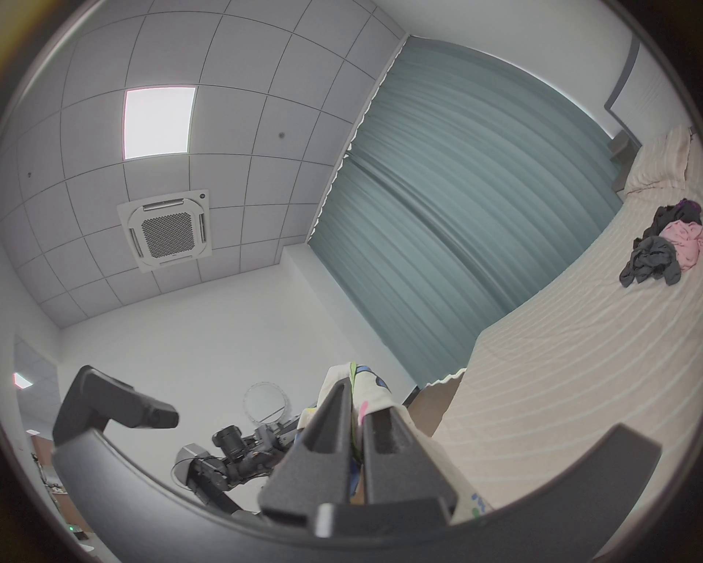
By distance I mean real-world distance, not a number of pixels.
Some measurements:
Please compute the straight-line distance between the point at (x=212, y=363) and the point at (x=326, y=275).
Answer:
6.5 feet
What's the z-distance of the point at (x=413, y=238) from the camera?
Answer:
6.3 feet
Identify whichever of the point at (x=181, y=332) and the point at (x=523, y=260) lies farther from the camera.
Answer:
The point at (x=181, y=332)
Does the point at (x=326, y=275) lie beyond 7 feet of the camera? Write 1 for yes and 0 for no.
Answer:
1
